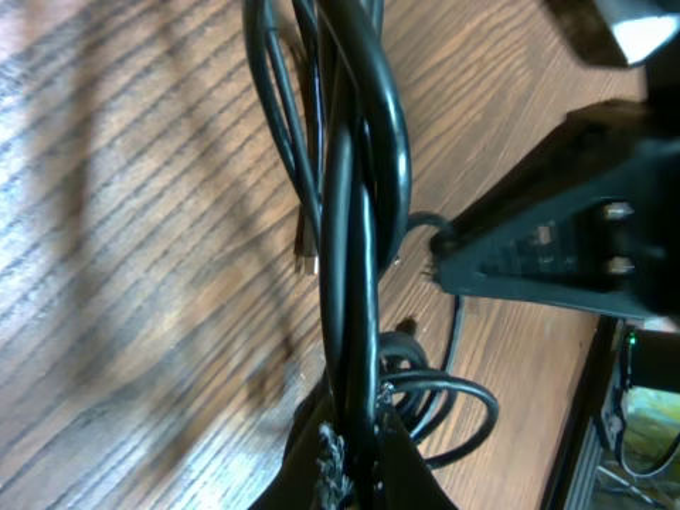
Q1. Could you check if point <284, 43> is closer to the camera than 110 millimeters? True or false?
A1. False.

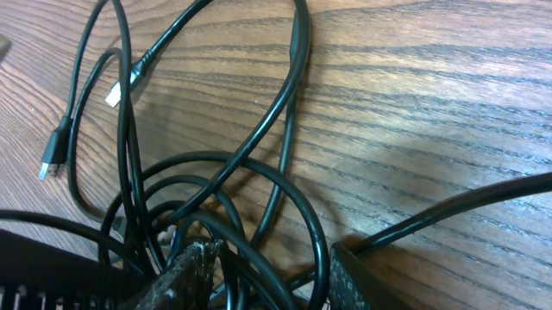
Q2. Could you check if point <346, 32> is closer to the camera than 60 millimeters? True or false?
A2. False.

